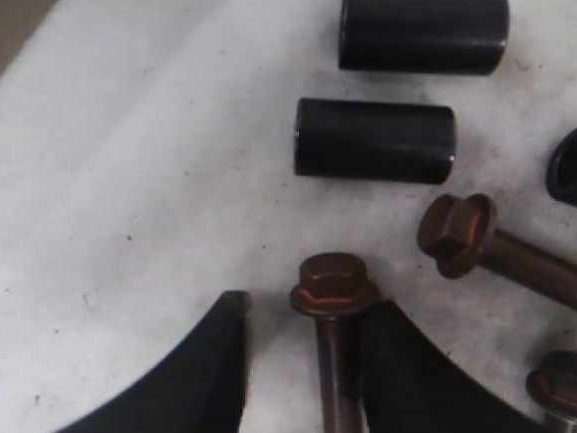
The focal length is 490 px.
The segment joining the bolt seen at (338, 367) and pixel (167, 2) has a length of 9.6 centimeters.
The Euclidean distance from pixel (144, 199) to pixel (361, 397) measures 7.2 centimeters.
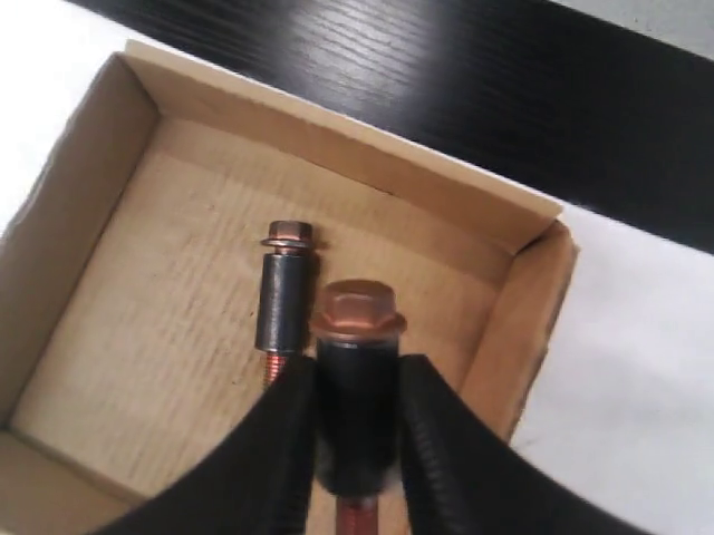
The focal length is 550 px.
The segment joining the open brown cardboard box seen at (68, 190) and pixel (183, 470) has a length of 11.1 centimeters.
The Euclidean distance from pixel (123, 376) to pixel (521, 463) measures 17.6 centimeters.
